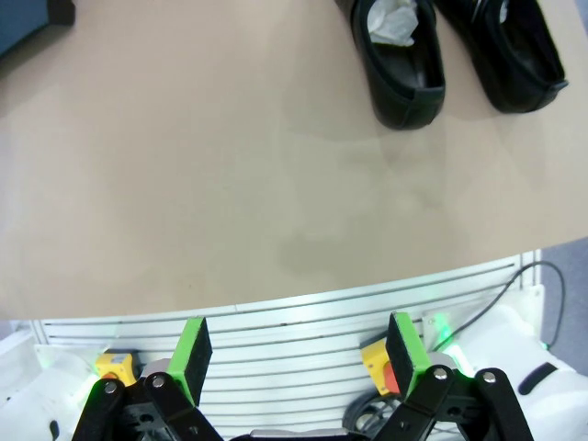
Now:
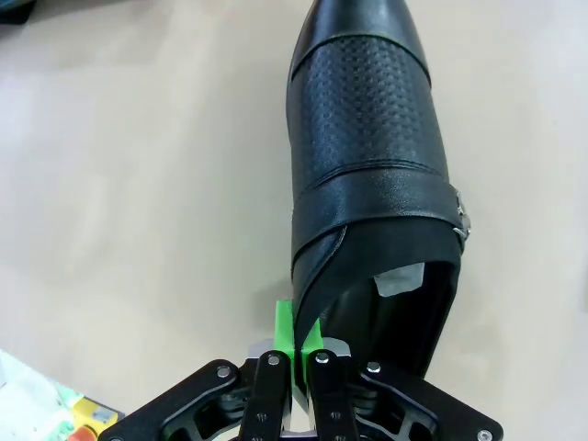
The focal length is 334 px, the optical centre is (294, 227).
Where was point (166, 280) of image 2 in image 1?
[112, 195]
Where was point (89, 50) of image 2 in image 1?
[35, 84]
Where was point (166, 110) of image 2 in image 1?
[87, 97]
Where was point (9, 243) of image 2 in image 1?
[16, 229]
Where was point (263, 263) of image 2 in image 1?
[160, 157]
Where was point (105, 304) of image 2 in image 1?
[82, 232]
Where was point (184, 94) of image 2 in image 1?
[93, 84]
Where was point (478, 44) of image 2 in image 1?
out of view
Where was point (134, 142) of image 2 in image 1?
[75, 123]
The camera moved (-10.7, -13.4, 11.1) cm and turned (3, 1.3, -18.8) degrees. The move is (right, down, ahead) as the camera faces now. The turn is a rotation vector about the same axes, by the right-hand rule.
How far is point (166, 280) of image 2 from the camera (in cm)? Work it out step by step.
Match in image 1: (112, 195)
Lens distortion: too large to triangulate
Estimated depth ≈ 25.2 cm
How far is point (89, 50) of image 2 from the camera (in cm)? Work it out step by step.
Match in image 1: (35, 84)
Lens distortion: too large to triangulate
Estimated depth ≈ 24.3 cm
